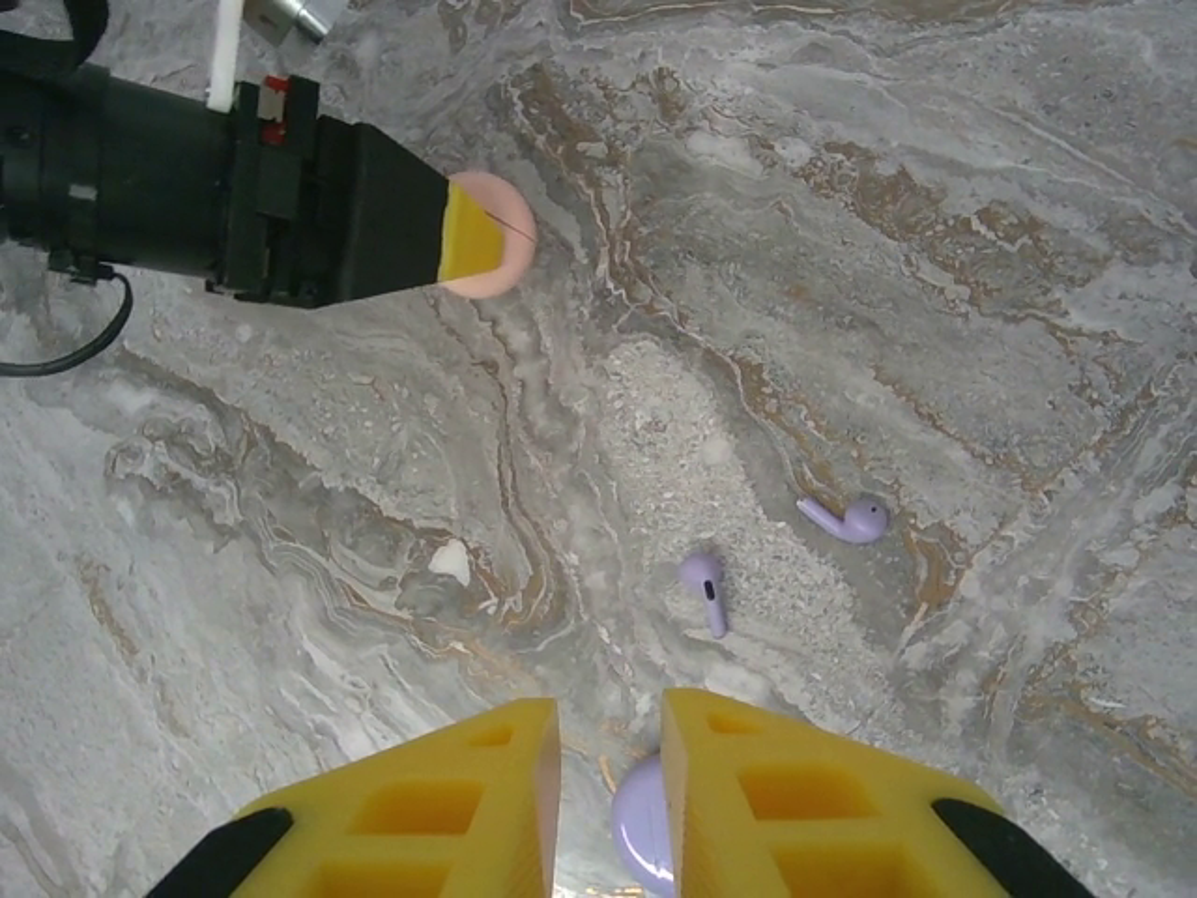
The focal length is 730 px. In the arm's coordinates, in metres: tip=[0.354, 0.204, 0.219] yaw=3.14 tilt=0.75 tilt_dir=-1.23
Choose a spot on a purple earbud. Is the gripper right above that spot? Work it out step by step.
Purple earbud: pixel (866, 519)
Going straight down, the gripper lands at: (764, 665)
Offset right in the image: about 0.042 m
Offset up in the image: about 0.052 m
Image right, in the arm's axes = (cos(yaw), sin(yaw)) = (cos(3.14), sin(3.14)) = (-1.000, 0.002)
Image up, in the arm's axes = (-sin(yaw), cos(yaw)) = (-0.002, -1.000)
Move = offset right * image right + offset up * image up = 0.042 * (-1.000, 0.002) + 0.052 * (-0.002, -1.000) = (-0.042, -0.052) m
Goal = tip + move = (0.354, 0.204) + (-0.042, -0.052) = (0.312, 0.152) m
Distance to move = sqrt((-0.042)^2 + (-0.052)^2) = 0.067 m
Lined up (within 0.02 m)? 0.067 >= 0.02, so no
